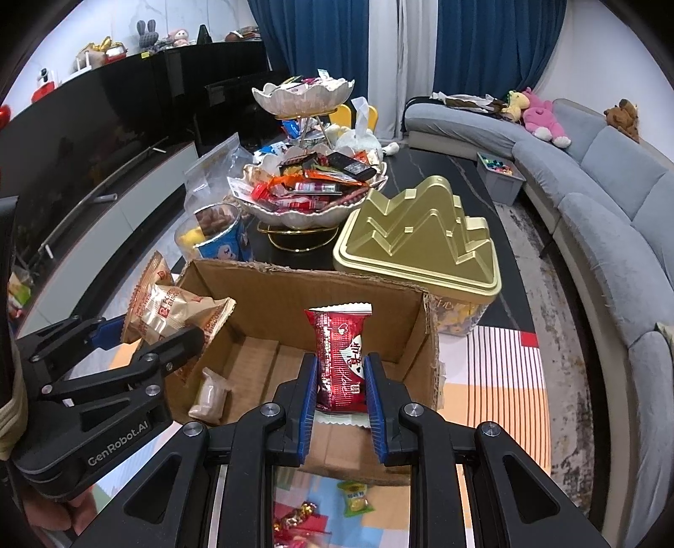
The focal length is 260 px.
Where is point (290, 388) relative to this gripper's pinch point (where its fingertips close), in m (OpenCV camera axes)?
(-0.020, 0.000, -0.040)

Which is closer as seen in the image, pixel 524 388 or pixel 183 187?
pixel 524 388

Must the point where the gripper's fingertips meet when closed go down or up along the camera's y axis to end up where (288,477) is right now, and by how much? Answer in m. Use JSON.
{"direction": "down", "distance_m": 0.169}

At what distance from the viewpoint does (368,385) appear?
101 mm

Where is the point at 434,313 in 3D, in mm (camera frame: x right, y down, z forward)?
(70, 18, 186)

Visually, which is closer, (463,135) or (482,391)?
(482,391)

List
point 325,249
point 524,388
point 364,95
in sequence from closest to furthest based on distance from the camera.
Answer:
point 524,388 → point 325,249 → point 364,95

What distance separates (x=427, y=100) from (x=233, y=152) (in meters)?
1.717

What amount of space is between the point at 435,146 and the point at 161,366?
1796 millimetres

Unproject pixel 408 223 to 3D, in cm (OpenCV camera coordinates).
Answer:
(7.2, -7.1, 26.5)

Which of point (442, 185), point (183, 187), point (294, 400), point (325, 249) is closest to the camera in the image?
point (294, 400)

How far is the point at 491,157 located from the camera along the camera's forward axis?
132.5cm

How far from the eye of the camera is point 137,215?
98.2 cm

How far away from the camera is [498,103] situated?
1.323 m

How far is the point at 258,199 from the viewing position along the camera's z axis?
392 millimetres

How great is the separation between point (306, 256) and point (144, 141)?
158.3 cm

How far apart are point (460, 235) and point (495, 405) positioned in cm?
21.8

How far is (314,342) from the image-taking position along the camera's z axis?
0.300 meters

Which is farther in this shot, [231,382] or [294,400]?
[231,382]

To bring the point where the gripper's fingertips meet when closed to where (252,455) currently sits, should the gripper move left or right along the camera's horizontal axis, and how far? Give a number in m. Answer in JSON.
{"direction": "left", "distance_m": 0.024}

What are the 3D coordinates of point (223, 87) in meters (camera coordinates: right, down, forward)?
(-0.724, -1.252, 1.114)

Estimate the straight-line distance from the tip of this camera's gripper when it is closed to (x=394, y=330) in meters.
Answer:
0.128

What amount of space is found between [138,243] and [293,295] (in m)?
1.391

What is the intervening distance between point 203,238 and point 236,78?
5.376 ft

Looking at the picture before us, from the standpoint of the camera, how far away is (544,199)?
0.933 m

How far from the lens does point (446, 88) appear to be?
5.359ft

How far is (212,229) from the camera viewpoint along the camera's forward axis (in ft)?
1.115
